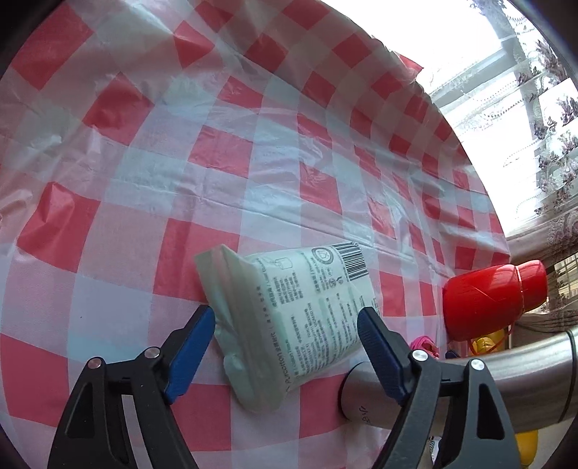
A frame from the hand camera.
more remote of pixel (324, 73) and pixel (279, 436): Pixel (324, 73)
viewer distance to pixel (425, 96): 12.7 in
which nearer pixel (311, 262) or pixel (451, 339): Pixel (311, 262)
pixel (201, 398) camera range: 4.4 in
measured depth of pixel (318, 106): 12.3 in
